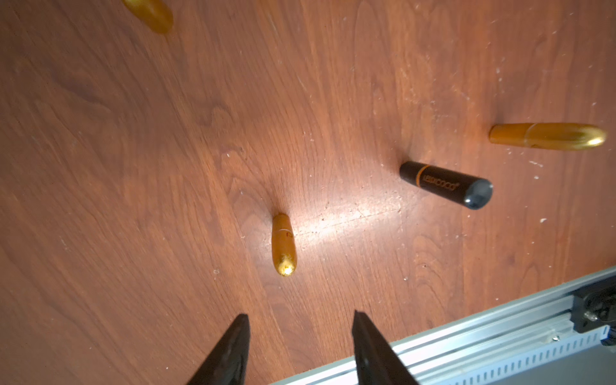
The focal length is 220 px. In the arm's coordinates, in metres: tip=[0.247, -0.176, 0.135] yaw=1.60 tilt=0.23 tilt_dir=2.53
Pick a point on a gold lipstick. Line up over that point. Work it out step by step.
Gold lipstick: pixel (283, 245)
Where the gripper would land: (290, 240)
Offset right in the picture ≈ -0.005 m
Offset up in the picture ≈ -0.002 m
Picture right, in the arm's axes = (cos(yaw), sin(yaw)) = (cos(1.60), sin(1.60)) = (-0.029, 1.000)
Picture up, in the arm's axes = (-sin(yaw), cos(yaw)) = (-1.000, -0.029)
Move = offset right × picture right + offset up × picture up = -0.005 × (-0.029, 1.000) + (-0.002) × (-1.000, -0.029) = (0.002, -0.005) m
New position = tip + move = (0.247, -0.176) + (0.002, -0.005) = (0.249, -0.181) m
Distance to move = √(0.002² + (-0.005)²) = 0.005 m
Lined up before moving (within 0.02 m)? 0.005 < 0.02, so yes
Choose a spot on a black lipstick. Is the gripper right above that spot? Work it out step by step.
Black lipstick: pixel (446, 184)
Where the gripper would land: (290, 240)
Offset right in the picture ≈ 0.114 m
Offset up in the picture ≈ 0.040 m
Picture right, in the arm's axes = (cos(yaw), sin(yaw)) = (cos(1.60), sin(1.60)) = (-0.029, 1.000)
Picture up, in the arm's axes = (-sin(yaw), cos(yaw)) = (-1.000, -0.029)
Move = offset right × picture right + offset up × picture up = 0.114 × (-0.029, 1.000) + 0.040 × (-1.000, -0.029) = (-0.043, 0.113) m
New position = tip + move = (0.247, -0.176) + (-0.043, 0.113) = (0.204, -0.063) m
Distance to move = √((-0.043)² + 0.113²) = 0.121 m
Lined up (within 0.02 m)? 0.121 ≥ 0.02, so no
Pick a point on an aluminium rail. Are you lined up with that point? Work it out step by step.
Aluminium rail: pixel (499, 319)
Where the gripper would land: (290, 240)
Offset right in the picture ≈ 0.290 m
Offset up in the picture ≈ -0.161 m
Picture right, in the arm's axes = (cos(yaw), sin(yaw)) = (cos(1.60), sin(1.60)) = (-0.029, 1.000)
Picture up, in the arm's axes = (-sin(yaw), cos(yaw)) = (-1.000, -0.029)
Move = offset right × picture right + offset up × picture up = 0.290 × (-0.029, 1.000) + (-0.161) × (-1.000, -0.029) = (0.153, 0.295) m
New position = tip + move = (0.247, -0.176) + (0.153, 0.295) = (0.400, 0.119) m
Distance to move = √(0.153² + 0.295²) = 0.332 m
Lined up (within 0.02 m)? 0.332 ≥ 0.02, so no
